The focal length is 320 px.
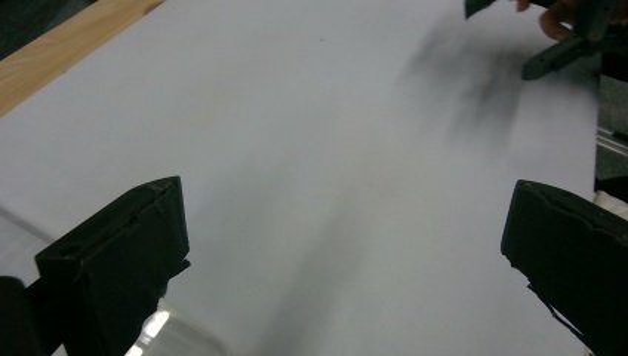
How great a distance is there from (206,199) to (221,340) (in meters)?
0.11

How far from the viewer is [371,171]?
28.4 cm

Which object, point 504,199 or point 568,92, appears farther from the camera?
point 568,92

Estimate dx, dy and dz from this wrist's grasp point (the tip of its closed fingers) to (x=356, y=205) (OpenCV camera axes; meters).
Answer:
(0.025, 0.015, 0.153)

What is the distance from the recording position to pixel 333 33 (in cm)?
37.7

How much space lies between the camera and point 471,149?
305 mm

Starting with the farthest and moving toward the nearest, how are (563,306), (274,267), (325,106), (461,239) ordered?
(325,106) → (461,239) → (274,267) → (563,306)

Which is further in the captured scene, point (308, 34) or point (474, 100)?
point (308, 34)

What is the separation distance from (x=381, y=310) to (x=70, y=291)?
20.6 cm

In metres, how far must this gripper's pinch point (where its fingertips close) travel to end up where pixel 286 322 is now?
0.14

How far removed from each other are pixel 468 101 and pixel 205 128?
0.27m

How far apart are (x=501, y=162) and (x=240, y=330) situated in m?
0.27

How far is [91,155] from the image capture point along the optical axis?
0.894 ft

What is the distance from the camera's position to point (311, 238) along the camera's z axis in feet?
0.82

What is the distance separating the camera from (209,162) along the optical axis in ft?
0.91

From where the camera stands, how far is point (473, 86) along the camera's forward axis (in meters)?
0.35

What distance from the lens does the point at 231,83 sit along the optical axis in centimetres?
32.6

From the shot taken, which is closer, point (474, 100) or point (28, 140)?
point (28, 140)

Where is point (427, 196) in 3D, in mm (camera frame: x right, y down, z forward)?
(97, 16, 275)

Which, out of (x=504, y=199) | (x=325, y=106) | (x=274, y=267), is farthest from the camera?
(x=325, y=106)

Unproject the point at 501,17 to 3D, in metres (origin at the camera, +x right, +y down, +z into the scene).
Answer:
(0.245, -0.211, 0.417)

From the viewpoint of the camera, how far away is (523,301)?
0.772 ft

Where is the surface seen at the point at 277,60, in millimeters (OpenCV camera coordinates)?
(-40, -128, 348)

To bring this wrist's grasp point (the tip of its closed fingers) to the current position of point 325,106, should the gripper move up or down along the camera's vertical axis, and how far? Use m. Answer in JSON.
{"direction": "up", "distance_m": 0.079}

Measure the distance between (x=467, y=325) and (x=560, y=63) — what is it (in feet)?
0.70

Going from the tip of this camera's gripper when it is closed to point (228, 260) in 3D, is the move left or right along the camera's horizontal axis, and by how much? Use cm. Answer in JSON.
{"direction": "left", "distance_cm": 7.2}

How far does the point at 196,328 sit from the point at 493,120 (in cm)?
32.5
